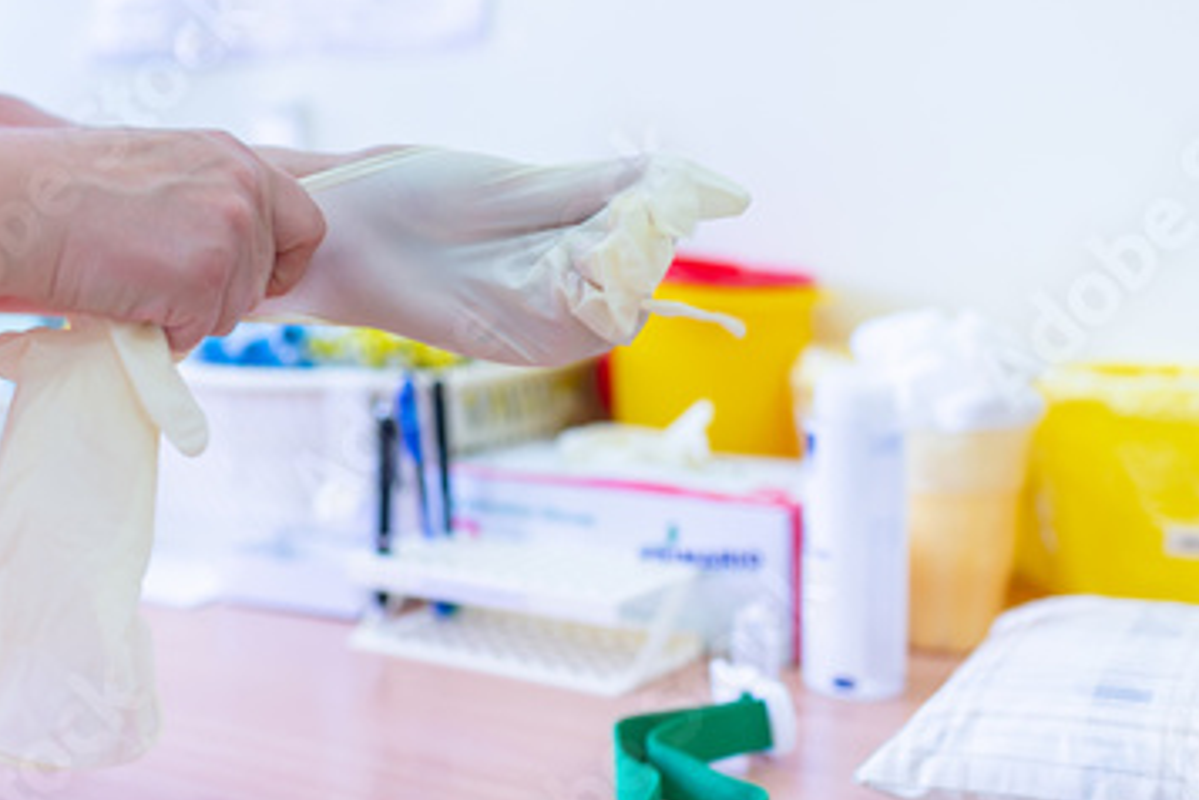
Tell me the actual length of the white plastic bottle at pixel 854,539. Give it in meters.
0.18 m
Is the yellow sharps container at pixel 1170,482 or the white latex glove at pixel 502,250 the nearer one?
the white latex glove
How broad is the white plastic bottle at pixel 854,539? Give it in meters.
0.05 m
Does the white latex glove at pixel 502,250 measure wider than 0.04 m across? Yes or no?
yes
